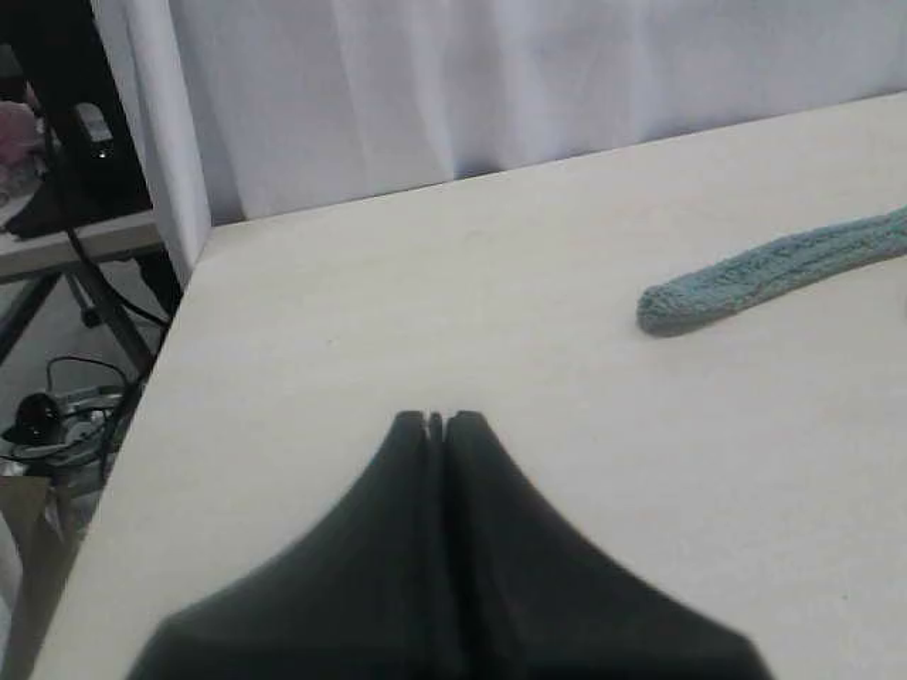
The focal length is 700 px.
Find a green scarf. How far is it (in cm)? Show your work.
Location: (764, 276)
Edges: (764, 244), (782, 295)
Apparent size = √((782 - 764)² + (295 - 244)²) = 54 px
Actual size ≈ 3.7 cm
Distance = focal length × actual size / apparent size = 700 × 3.7 / 54 = 48.0 cm
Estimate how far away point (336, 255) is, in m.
0.596
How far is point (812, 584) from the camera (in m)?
0.290
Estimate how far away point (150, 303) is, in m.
0.999
